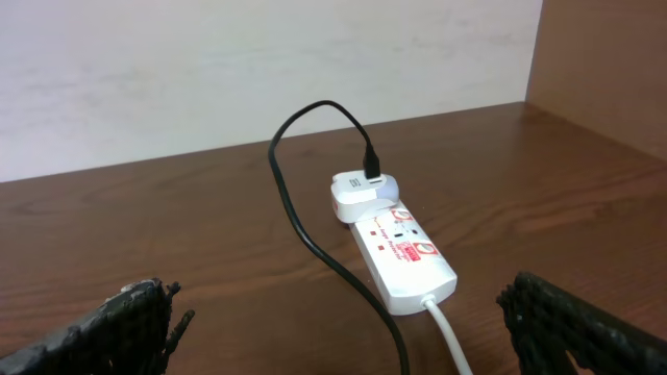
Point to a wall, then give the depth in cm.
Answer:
(261, 72), 55.5 cm

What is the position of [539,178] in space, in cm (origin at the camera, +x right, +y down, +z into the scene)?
(27.6, -1.0, 44.3)

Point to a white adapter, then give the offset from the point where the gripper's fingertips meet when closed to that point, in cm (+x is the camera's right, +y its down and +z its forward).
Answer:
(359, 193), offset (2.9, -2.7, 24.6)

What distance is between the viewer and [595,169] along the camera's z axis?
45.0 centimetres

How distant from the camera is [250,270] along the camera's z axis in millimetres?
339

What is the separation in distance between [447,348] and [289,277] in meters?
0.152

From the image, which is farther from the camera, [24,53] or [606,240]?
[24,53]

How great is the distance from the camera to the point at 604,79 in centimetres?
51.9

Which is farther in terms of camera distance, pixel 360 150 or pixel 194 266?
pixel 360 150

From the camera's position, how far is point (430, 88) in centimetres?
63.6

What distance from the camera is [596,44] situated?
1.705 feet

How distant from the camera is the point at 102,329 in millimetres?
70

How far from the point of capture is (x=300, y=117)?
610 millimetres

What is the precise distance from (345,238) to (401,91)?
36.7cm

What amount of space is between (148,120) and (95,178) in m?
0.127

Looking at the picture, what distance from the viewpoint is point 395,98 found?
63.1cm

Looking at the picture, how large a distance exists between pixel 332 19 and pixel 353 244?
37.6 centimetres

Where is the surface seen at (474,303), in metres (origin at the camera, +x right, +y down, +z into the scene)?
(0.122, 0.100, 0.285)

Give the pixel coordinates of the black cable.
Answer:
(302,229)

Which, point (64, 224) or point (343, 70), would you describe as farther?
point (343, 70)
